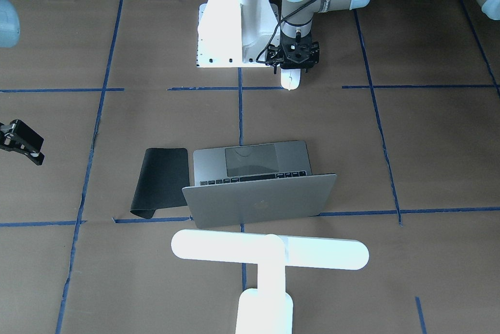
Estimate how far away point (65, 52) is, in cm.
102.0
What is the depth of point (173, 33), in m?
1.074
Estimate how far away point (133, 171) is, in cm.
87.4
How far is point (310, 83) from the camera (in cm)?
101.4
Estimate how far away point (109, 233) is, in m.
0.808
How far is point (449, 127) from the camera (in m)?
0.972
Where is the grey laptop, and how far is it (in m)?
(266, 184), 0.656 m
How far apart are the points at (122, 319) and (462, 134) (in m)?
1.012
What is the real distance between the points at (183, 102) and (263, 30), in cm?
35.1
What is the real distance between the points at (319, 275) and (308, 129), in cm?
40.1
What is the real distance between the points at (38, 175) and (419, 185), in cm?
99.2
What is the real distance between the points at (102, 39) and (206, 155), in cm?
54.7
